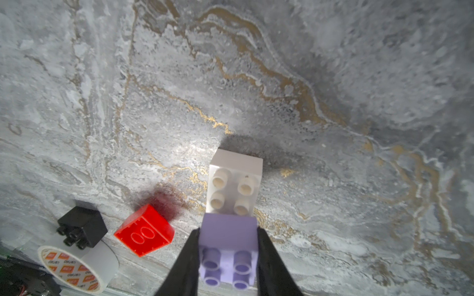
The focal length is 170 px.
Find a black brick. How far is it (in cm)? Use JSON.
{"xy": [82, 227], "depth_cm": 16.2}
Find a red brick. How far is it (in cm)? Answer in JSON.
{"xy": [145, 232], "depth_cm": 13.9}
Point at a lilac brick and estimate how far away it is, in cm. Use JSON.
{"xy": [228, 238], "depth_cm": 8.5}
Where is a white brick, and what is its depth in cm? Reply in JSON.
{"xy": [234, 184], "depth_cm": 10.0}
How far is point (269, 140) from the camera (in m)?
0.105
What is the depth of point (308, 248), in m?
0.137
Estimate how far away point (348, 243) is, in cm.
12.6
